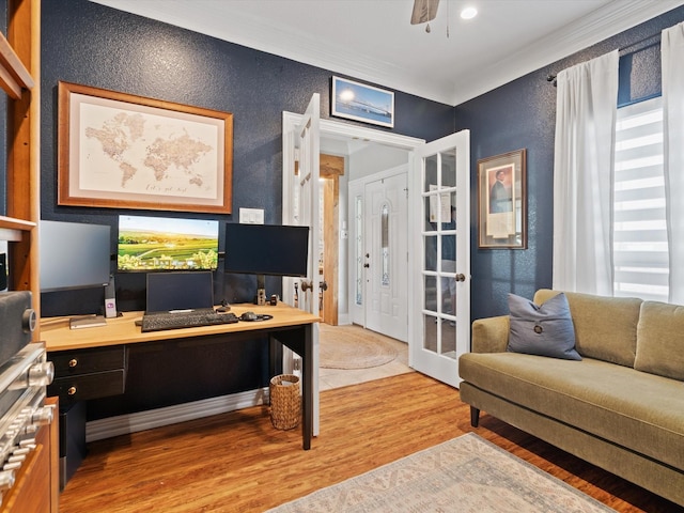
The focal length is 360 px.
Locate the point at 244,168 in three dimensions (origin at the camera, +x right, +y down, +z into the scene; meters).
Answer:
(-0.71, -0.64, 2.62)

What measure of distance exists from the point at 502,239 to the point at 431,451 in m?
1.91

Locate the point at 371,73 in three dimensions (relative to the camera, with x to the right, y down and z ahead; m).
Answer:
(0.25, -1.59, 3.12)

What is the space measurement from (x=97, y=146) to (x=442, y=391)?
2994 mm

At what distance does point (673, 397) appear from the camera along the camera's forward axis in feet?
5.36

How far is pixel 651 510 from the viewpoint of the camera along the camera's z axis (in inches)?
62.0

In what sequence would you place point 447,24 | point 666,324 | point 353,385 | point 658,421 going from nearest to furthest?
point 658,421 < point 666,324 < point 447,24 < point 353,385

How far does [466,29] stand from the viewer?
2.66 meters

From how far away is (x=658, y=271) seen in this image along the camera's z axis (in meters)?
2.28

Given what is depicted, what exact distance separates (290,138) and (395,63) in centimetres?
123

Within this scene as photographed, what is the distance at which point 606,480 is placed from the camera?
178 centimetres

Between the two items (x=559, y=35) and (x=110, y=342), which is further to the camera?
(x=559, y=35)

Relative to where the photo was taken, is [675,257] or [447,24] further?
[447,24]

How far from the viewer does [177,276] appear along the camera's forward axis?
223 cm

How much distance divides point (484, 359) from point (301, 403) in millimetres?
1193

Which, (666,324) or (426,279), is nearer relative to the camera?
(666,324)

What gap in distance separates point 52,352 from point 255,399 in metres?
1.44

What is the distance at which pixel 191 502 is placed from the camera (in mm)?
1635

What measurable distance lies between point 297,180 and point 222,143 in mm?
613

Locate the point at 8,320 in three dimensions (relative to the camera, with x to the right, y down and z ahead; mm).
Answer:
(-617, 118, 665)

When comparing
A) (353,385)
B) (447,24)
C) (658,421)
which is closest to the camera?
(658,421)

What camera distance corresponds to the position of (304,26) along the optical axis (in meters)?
2.62

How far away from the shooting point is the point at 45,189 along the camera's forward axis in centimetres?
209
